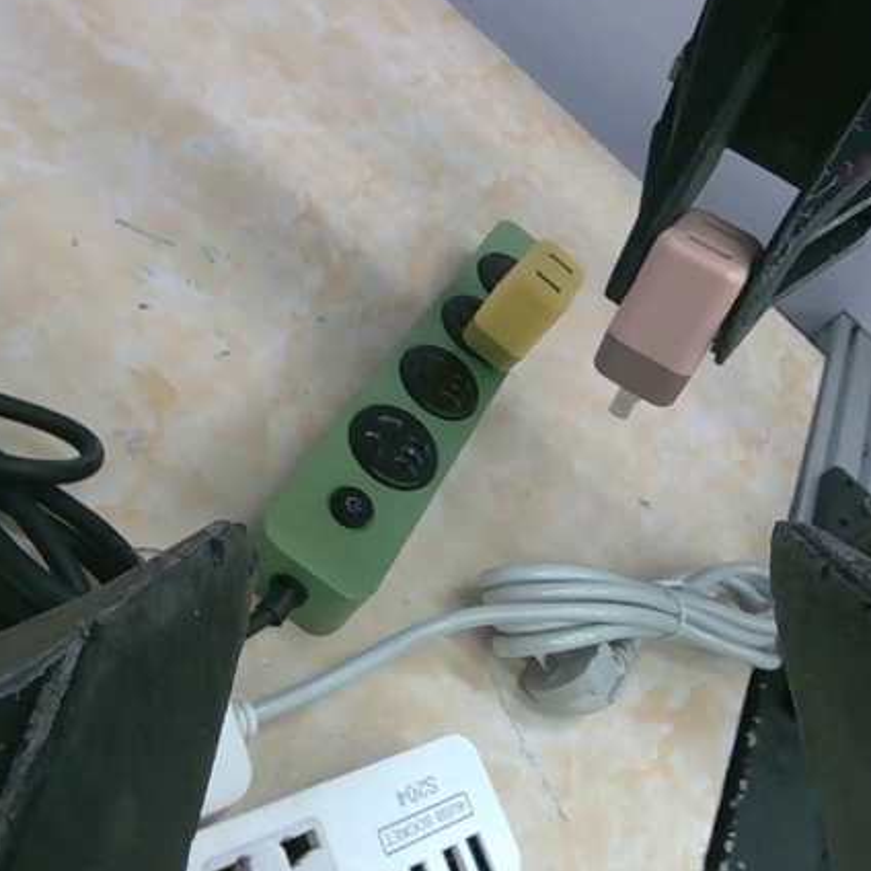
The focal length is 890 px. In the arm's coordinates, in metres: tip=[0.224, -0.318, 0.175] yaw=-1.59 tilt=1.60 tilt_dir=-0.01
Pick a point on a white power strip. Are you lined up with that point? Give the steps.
White power strip: pixel (387, 847)
Going straight down, the gripper lands at: (248, 786)
Gap right in the image ≈ 0.041 m
Gap up in the image ≈ -0.009 m
Image right, in the arm's axes = (cos(yaw), sin(yaw)) = (cos(-1.59), sin(-1.59)) = (-0.019, -1.000)
Image up, in the arm's axes = (-sin(yaw), cos(yaw)) = (1.000, -0.019)
Move = gap right × image right + gap up × image up = 0.041 × (-0.019, -1.000) + (-0.009) × (1.000, -0.019) = (-0.010, -0.041) m
Target = tip + move = (0.224, -0.318) + (-0.010, -0.041) = (0.214, -0.359) m
Distance to move = √((-0.010)² + (-0.041)²) = 0.042 m
Lined up (within 0.02 m)? 0.042 ≥ 0.02, so no
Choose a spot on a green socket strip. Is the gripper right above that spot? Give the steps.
Green socket strip: pixel (344, 510)
Going straight down, the gripper lands at: (248, 786)
Gap right in the image ≈ 0.013 m
Gap up in the image ≈ 0.094 m
Image right, in the arm's axes = (cos(yaw), sin(yaw)) = (cos(-1.59), sin(-1.59)) = (-0.019, -1.000)
Image up, in the arm's axes = (-sin(yaw), cos(yaw)) = (1.000, -0.019)
Move = gap right × image right + gap up × image up = 0.013 × (-0.019, -1.000) + 0.094 × (1.000, -0.019) = (0.094, -0.015) m
Target = tip + move = (0.224, -0.318) + (0.094, -0.015) = (0.318, -0.333) m
Distance to move = √(0.094² + (-0.015)²) = 0.095 m
Lined up (within 0.02 m)? 0.095 ≥ 0.02, so no
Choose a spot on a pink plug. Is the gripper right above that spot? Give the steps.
Pink plug: pixel (701, 257)
Going straight down, the gripper lands at: (248, 786)
Gap right in the image ≈ 0.052 m
Gap up in the image ≈ 0.101 m
Image right, in the arm's axes = (cos(yaw), sin(yaw)) = (cos(-1.59), sin(-1.59)) = (-0.019, -1.000)
Image up, in the arm's axes = (-sin(yaw), cos(yaw)) = (1.000, -0.019)
Move = gap right × image right + gap up × image up = 0.052 × (-0.019, -1.000) + 0.101 × (1.000, -0.019) = (0.100, -0.054) m
Target = tip + move = (0.224, -0.318) + (0.100, -0.054) = (0.324, -0.372) m
Distance to move = √(0.100² + (-0.054)²) = 0.114 m
Lined up (within 0.02 m)? 0.114 ≥ 0.02, so no
